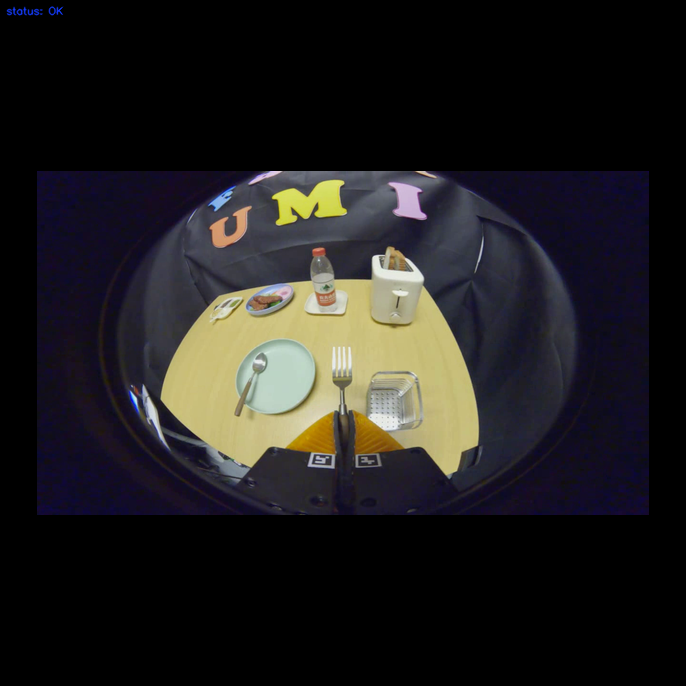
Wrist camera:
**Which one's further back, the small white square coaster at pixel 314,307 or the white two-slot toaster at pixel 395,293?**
The small white square coaster.

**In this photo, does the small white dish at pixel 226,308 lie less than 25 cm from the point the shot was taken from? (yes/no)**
No.

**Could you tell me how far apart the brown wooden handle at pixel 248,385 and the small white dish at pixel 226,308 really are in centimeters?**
Approx. 50.2 cm.

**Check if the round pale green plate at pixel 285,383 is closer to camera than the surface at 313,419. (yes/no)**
No.

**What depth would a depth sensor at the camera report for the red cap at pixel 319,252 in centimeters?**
Approx. 29.2 cm.

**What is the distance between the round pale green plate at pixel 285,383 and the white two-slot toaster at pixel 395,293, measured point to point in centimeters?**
Approx. 33.8 cm.

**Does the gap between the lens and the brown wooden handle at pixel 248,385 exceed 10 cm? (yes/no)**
Yes.

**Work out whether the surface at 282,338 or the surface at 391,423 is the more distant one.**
The surface at 282,338.

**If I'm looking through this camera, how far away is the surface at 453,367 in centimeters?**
Approx. 31.9 cm.

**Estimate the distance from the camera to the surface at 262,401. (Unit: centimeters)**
Approx. 28.0 cm.

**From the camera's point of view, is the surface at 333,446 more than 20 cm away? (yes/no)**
No.

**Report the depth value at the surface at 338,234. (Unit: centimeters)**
Approx. 51.0 cm.

